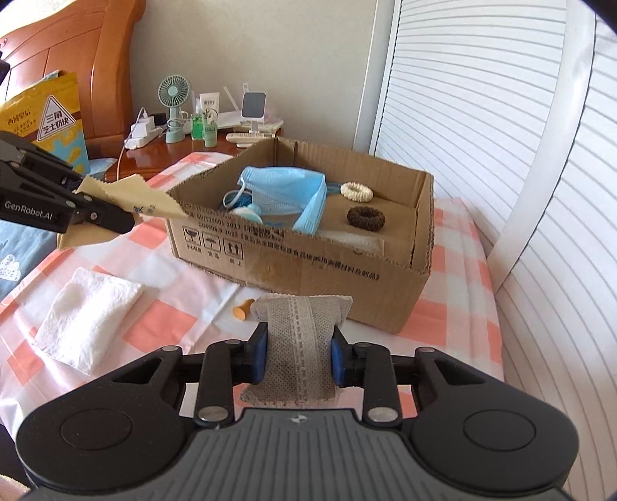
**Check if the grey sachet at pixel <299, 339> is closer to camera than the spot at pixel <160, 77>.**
Yep

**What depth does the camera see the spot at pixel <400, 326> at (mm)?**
235 millimetres

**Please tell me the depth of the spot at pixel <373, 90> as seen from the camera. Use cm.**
86.3 centimetres

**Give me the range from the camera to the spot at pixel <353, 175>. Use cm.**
42.4 centimetres

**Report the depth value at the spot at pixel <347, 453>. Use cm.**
4.5 centimetres

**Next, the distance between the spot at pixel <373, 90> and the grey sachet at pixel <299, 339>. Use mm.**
1026 millimetres

